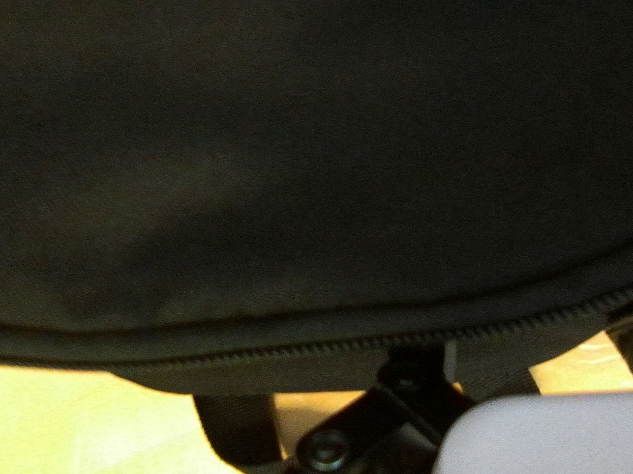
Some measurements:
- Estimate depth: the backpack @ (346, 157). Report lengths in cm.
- 10.1 centimetres
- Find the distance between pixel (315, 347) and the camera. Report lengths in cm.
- 10.1 centimetres
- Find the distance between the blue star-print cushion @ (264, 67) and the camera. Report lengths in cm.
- not in this picture
